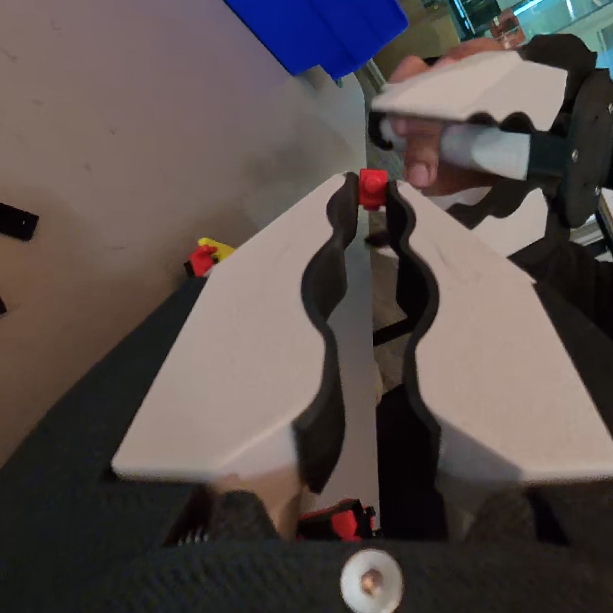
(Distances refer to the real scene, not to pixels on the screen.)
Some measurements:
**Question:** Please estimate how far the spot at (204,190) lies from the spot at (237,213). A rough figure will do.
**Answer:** 22 mm

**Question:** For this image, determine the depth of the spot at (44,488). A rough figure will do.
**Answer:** 71 mm

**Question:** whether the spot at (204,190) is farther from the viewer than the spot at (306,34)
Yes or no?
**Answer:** No

